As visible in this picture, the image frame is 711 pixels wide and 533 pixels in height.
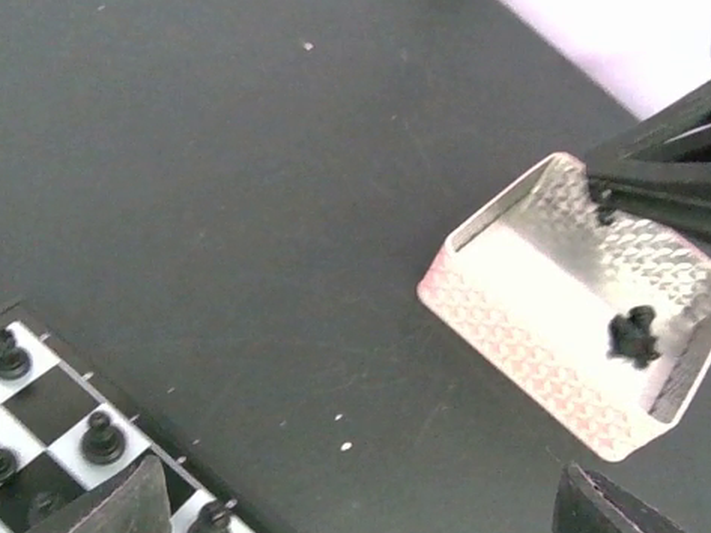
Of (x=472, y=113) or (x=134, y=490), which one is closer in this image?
(x=134, y=490)

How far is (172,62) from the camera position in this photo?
48.5 cm

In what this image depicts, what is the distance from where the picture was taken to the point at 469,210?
0.467m

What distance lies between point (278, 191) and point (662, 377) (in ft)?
0.986

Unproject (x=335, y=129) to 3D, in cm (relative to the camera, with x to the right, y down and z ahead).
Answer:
(-1.6, -11.0, 48.6)

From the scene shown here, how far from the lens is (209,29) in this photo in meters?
0.529

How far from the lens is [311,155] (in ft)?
1.502

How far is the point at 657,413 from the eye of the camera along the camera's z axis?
1.185 feet

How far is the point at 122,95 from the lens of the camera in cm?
44.5

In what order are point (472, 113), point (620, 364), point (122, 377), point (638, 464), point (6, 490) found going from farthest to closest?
point (472, 113)
point (620, 364)
point (638, 464)
point (122, 377)
point (6, 490)

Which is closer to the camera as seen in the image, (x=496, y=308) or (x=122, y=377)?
(x=122, y=377)

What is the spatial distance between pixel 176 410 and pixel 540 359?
0.690 ft

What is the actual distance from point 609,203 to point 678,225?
3.1cm

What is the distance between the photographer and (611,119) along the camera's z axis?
0.624m

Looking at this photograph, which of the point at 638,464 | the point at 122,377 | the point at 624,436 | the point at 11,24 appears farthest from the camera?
the point at 11,24

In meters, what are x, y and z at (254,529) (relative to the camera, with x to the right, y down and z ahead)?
(-0.046, 0.119, 0.261)

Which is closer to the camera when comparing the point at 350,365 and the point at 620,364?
the point at 350,365

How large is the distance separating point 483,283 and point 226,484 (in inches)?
7.26

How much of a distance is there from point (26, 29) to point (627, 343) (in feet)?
1.664

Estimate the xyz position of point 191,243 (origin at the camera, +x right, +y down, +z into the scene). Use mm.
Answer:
(-103, -14, 375)

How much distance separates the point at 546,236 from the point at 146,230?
11.77 inches

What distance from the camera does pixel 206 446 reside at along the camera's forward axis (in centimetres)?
29.6

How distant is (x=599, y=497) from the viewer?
0.077 metres
